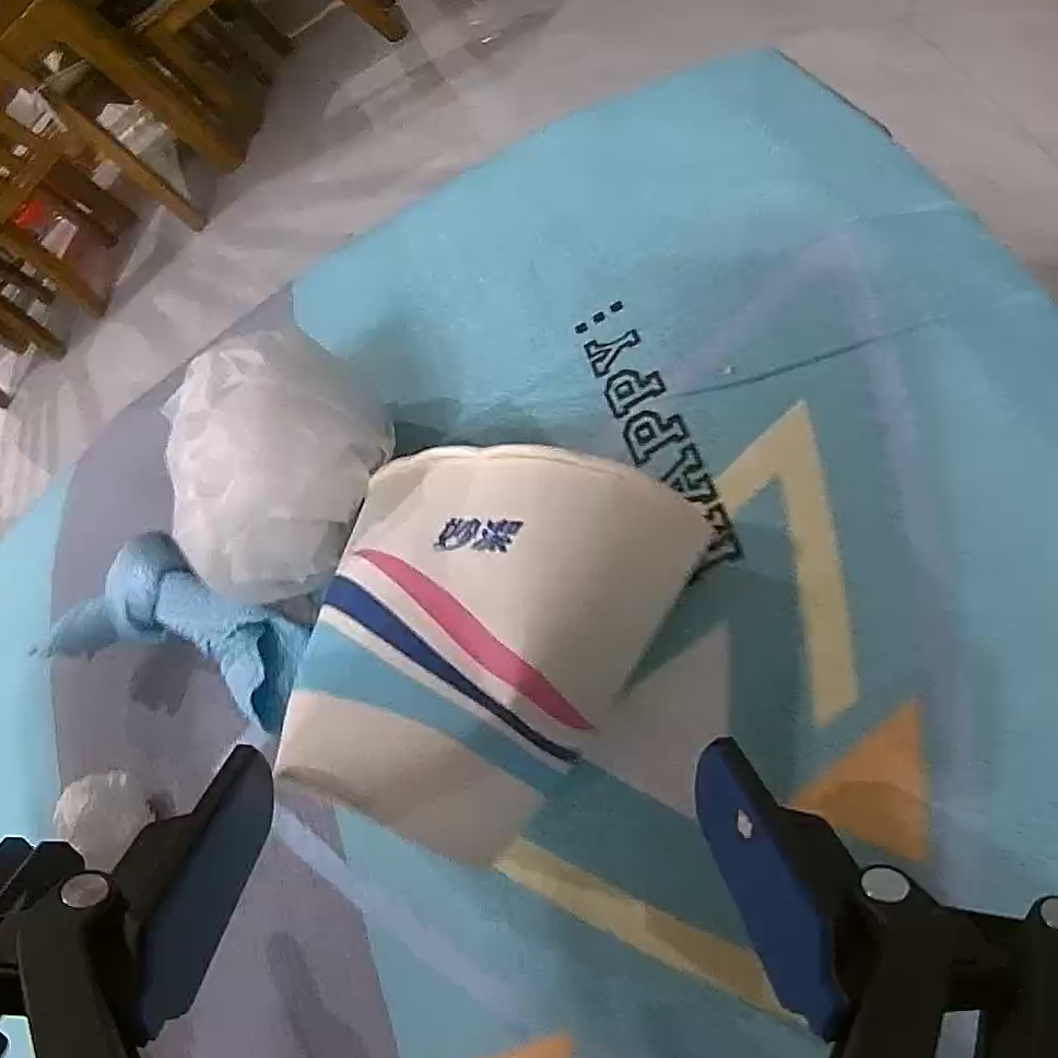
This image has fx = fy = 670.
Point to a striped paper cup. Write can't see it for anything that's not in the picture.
<491, 632>
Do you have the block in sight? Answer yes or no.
No.
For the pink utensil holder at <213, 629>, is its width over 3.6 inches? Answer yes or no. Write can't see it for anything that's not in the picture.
can't see it
